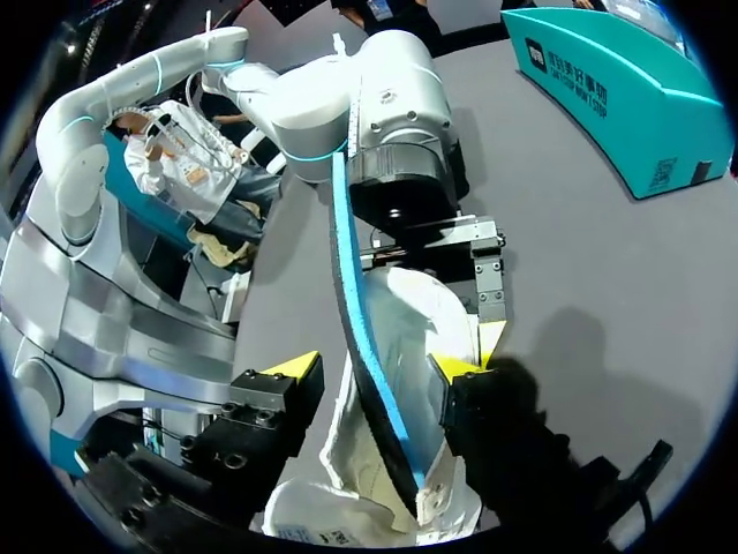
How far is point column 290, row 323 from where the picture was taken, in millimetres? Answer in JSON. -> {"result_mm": 323}
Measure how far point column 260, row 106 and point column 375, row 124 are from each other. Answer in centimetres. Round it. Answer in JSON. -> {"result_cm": 25}
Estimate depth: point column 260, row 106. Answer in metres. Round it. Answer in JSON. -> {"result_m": 0.30}
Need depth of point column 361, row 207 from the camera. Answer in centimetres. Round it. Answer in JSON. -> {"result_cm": 15}
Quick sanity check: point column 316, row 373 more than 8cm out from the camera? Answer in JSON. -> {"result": true}
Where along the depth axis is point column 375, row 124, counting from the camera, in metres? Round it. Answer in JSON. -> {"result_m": 0.19}
